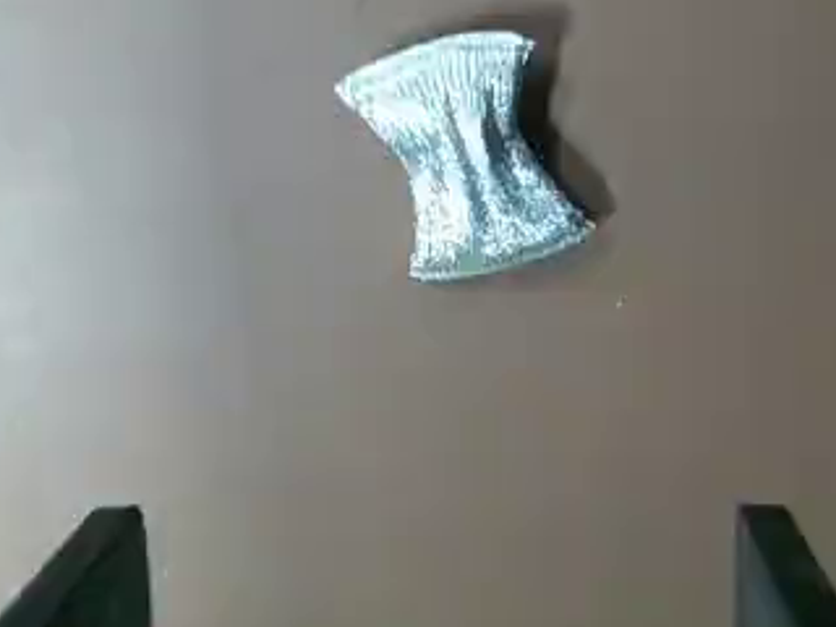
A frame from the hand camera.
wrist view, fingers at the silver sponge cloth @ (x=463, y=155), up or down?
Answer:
up
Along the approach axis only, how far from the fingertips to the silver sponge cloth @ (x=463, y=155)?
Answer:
0.325 metres
